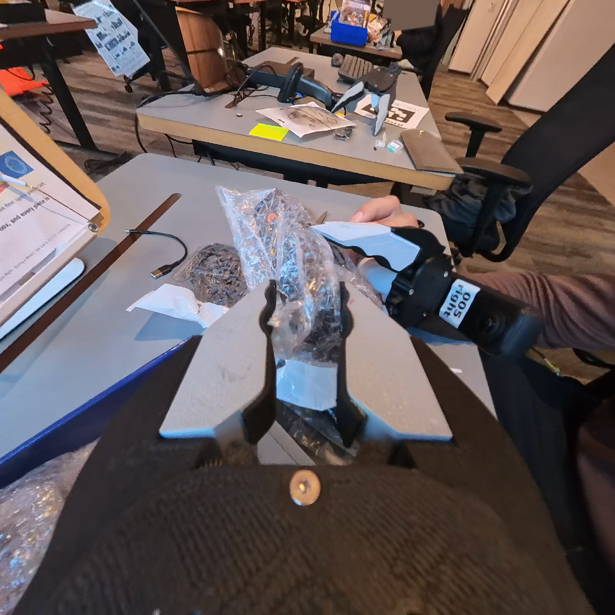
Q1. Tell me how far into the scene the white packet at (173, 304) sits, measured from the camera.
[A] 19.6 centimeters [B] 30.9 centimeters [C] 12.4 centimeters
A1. [B]

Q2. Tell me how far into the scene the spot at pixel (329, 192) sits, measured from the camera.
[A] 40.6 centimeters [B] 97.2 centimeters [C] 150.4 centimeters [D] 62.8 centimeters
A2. [D]

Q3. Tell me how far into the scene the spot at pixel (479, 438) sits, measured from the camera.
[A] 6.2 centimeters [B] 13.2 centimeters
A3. [A]

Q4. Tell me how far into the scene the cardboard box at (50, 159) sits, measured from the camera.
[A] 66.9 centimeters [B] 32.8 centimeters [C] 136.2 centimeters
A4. [B]

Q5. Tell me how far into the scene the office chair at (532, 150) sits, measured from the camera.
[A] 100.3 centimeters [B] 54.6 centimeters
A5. [A]

